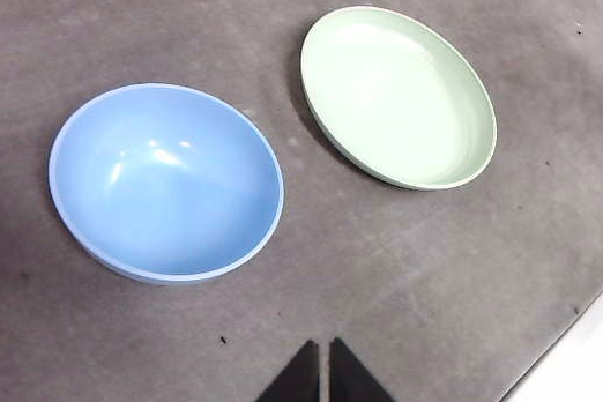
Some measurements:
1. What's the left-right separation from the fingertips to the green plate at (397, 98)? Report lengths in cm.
Right: 6.9 cm
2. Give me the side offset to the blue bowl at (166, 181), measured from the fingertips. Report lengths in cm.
Left: 11.1 cm
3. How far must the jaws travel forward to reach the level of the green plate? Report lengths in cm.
41.1 cm
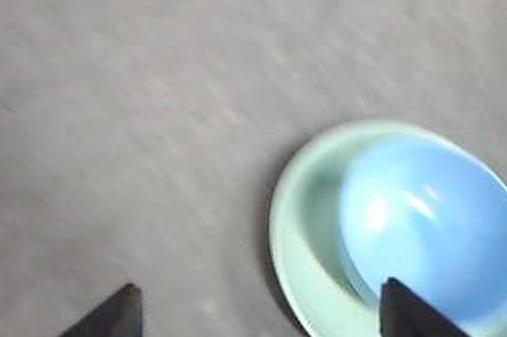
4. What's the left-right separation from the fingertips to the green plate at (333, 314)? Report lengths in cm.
Right: 4.6 cm
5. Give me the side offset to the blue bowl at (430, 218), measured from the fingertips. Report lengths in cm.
Right: 12.1 cm
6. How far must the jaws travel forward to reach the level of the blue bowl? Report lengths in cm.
36.0 cm
